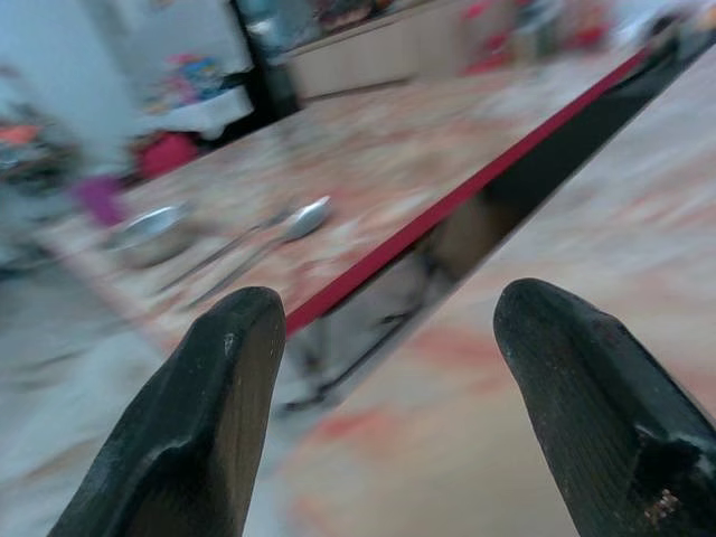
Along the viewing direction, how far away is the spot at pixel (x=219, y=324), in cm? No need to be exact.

7

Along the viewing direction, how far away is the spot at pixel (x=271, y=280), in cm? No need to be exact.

39

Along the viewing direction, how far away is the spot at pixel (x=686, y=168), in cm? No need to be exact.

35

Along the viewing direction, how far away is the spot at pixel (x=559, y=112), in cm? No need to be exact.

60

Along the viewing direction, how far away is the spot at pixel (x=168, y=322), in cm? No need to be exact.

37

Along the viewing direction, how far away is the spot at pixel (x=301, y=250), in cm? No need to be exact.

42

